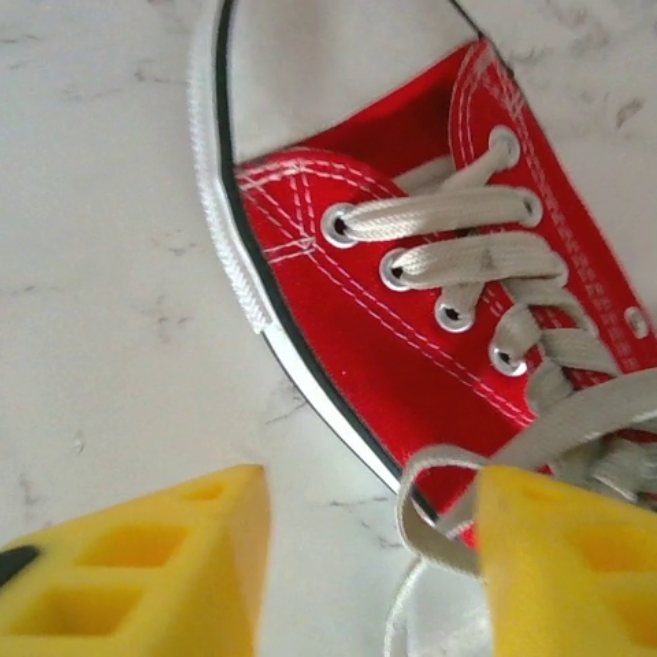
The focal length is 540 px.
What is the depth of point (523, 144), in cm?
13.1
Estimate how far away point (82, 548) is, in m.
0.066
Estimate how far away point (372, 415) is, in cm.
12.4
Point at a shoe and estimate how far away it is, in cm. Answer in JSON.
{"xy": [414, 252], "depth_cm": 11.7}
